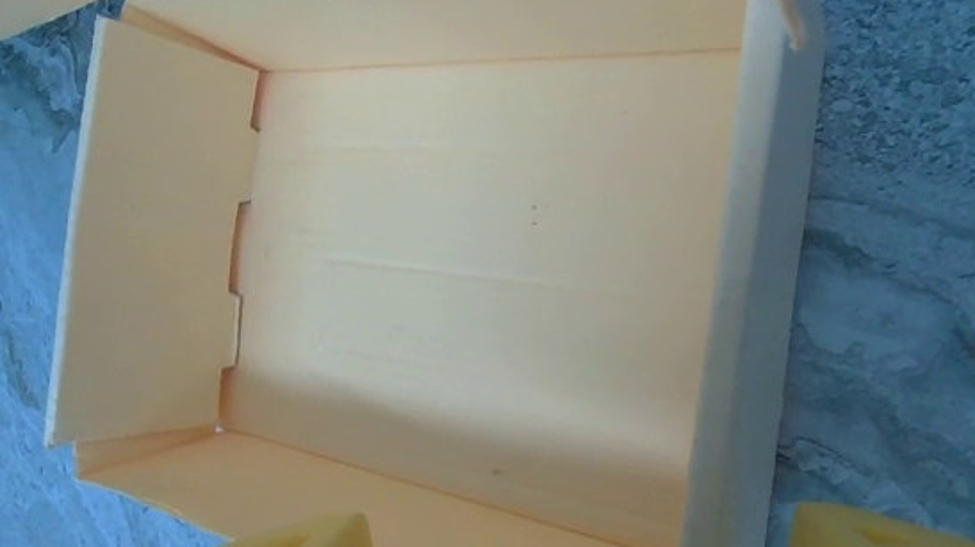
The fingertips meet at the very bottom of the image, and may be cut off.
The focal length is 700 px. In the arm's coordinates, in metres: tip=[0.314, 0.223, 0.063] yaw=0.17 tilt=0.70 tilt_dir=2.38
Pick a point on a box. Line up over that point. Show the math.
Box: at (446, 146)
Where the gripper would land: (686, 479)
Gap right in the image ≈ -0.054 m
Gap up in the image ≈ 0.073 m
Image right, in the arm's axes = (cos(yaw), sin(yaw)) = (cos(0.17), sin(0.17)) = (0.986, 0.169)
Image up, in the arm's axes = (-sin(yaw), cos(yaw)) = (-0.169, 0.986)
Move = gap right × image right + gap up × image up = -0.054 × (0.986, 0.169) + 0.073 × (-0.169, 0.986) = (-0.066, 0.063) m
Target = tip + move = (0.314, 0.223) + (-0.066, 0.063) = (0.248, 0.286) m
Distance to move = √((-0.066)² + 0.063²) = 0.091 m
Lined up before the move (within 0.02 m)? 0.091 ≥ 0.02, so no
